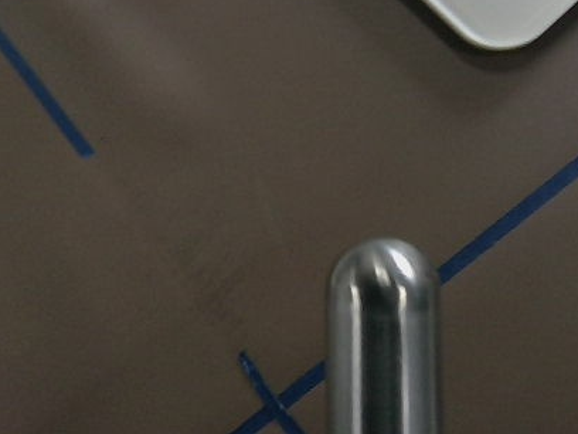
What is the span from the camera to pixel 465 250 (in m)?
0.398

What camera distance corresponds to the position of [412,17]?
0.420 meters

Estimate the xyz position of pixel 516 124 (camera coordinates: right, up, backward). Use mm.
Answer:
(142, 58, -400)

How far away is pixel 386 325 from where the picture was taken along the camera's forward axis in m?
0.131

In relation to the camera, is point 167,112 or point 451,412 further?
point 167,112

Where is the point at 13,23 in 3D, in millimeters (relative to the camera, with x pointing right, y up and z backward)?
(-193, 136, -472)

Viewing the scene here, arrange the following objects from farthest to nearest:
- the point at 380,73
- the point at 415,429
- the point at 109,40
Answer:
the point at 109,40
the point at 380,73
the point at 415,429

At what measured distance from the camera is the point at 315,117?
42.4 centimetres

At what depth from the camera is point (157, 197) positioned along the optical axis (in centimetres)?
43.7

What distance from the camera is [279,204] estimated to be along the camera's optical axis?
0.422m

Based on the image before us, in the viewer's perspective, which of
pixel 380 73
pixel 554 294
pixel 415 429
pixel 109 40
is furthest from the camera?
pixel 109 40

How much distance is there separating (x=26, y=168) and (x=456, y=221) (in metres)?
0.287

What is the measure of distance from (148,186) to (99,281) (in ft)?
0.224

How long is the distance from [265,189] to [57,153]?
145mm

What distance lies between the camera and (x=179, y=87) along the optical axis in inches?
17.45

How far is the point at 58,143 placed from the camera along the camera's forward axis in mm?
454

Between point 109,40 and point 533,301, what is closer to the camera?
point 533,301

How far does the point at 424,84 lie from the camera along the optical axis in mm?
413

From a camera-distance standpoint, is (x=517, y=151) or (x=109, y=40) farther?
(x=109, y=40)

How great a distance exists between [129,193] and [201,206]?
0.164ft

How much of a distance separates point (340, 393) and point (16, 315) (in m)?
0.365

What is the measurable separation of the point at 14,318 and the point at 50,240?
55mm

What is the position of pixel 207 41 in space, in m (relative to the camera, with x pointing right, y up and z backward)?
(-0.054, 0.117, -0.443)
